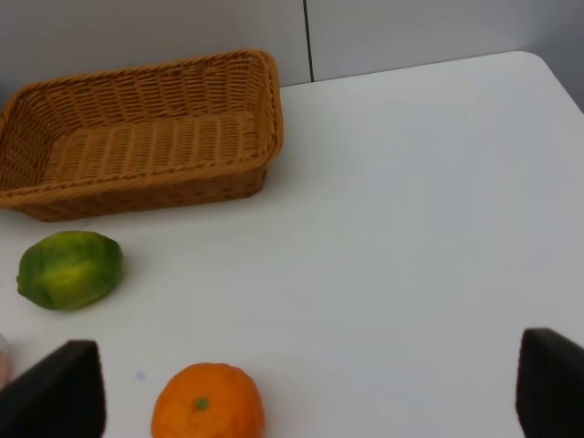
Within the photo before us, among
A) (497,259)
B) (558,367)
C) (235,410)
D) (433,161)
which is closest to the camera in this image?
(558,367)

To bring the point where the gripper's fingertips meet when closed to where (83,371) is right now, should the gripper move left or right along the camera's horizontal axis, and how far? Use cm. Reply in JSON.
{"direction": "left", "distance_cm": 4.6}

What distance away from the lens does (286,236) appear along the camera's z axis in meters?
0.499

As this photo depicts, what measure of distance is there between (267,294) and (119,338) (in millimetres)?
124

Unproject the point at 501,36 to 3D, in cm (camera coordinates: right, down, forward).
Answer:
(24.2, -21.5, 63.8)

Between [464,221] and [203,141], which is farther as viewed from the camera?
[203,141]

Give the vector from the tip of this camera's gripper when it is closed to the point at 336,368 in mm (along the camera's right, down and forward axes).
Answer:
(29, 76, 285)

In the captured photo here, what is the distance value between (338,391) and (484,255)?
0.556 ft

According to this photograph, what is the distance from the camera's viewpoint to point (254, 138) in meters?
0.586

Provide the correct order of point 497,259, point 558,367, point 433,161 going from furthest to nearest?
point 433,161 > point 497,259 > point 558,367

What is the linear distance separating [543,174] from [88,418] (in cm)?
49.3

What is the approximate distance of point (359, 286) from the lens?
451mm

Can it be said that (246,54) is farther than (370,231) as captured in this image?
Yes

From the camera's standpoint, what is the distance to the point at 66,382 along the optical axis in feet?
0.337

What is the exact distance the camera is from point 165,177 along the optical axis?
474 millimetres

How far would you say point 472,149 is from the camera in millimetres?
548

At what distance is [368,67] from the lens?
25.74 inches

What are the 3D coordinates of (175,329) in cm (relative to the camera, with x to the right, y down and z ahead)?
(-9.3, 8.6, 44.5)

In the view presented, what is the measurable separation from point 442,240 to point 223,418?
242 mm

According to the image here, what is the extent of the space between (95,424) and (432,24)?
0.602 m

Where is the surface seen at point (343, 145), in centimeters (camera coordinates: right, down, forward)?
(5.5, -8.2, 57.7)

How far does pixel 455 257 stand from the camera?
0.459 meters

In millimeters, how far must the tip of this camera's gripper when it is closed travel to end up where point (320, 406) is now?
284

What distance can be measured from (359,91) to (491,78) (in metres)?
0.147

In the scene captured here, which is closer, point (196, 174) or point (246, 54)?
point (196, 174)

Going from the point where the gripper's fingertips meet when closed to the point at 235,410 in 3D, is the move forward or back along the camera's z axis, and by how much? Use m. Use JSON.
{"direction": "forward", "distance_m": 0.224}

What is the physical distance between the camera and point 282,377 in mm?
405
